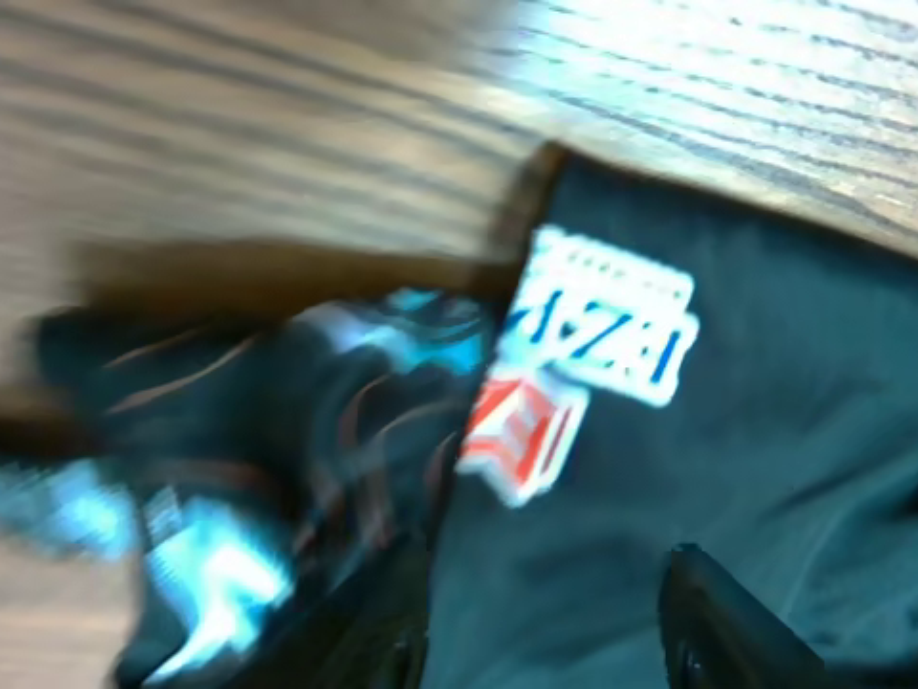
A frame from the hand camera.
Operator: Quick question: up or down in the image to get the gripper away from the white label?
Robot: down
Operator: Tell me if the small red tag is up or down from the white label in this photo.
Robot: down
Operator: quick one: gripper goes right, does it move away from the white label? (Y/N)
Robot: N
